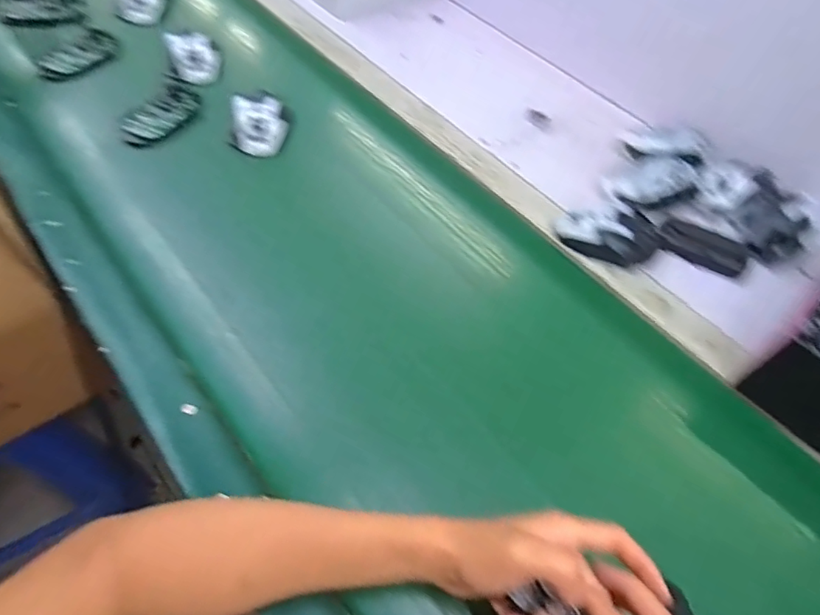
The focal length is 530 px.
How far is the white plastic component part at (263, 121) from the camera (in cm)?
66.8
